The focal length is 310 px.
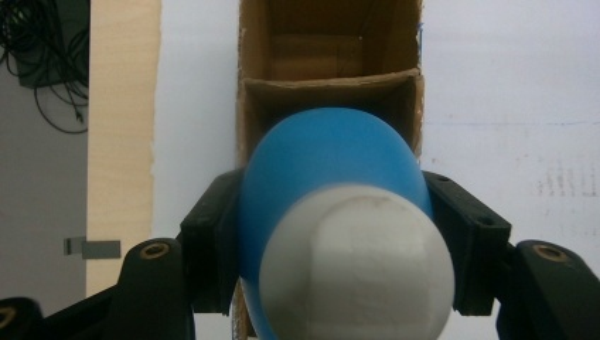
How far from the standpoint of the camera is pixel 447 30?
338mm

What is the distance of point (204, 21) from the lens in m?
0.34

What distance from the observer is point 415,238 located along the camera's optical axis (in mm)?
61

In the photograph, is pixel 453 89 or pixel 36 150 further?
pixel 36 150

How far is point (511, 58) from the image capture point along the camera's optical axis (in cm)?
33.7

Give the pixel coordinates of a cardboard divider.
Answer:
(329, 88)

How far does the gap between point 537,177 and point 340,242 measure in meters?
0.36

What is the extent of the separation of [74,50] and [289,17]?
3.568 feet

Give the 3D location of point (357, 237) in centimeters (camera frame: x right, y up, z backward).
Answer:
(1.1, -1.3, -6.0)

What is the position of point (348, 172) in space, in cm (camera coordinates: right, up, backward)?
(1.2, 0.0, -7.9)

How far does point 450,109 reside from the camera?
33.5 centimetres

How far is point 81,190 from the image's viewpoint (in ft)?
3.44

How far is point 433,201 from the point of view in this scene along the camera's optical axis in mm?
93

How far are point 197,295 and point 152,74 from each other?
1.129 feet

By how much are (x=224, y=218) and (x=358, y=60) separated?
0.824ft

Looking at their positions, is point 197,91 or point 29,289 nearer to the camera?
point 197,91

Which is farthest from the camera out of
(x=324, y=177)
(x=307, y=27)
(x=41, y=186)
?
(x=41, y=186)

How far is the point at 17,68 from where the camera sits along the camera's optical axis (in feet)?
3.35

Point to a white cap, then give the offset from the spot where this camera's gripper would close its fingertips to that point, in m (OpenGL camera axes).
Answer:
(358, 267), offset (0.002, -0.011, 0.055)
